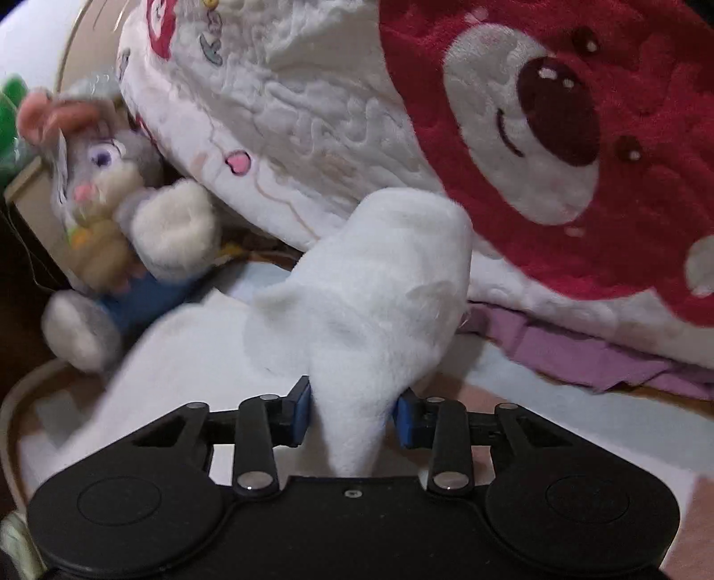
**Pixel (x=363, y=165) or pixel (x=508, y=66): which one is farther away from the camera?
[A] pixel (x=363, y=165)
[B] pixel (x=508, y=66)**
A

**What's the z-distance of pixel (x=603, y=185) from the camera?
[A] 25 cm
[B] 9 cm
[C] 12 cm
[D] 17 cm**
C

**how far away is pixel (x=508, y=66) from pixel (x=145, y=151)
[A] 39 cm
[B] 25 cm
[C] 95 cm
[D] 61 cm**
A

**Calculate the distance from pixel (x=603, y=185) to pixel (x=497, y=142).
[A] 10 cm
[B] 6 cm
[C] 16 cm**
B

**Find the depth of pixel (x=602, y=195).
[A] 6 cm
[B] 13 cm**
B

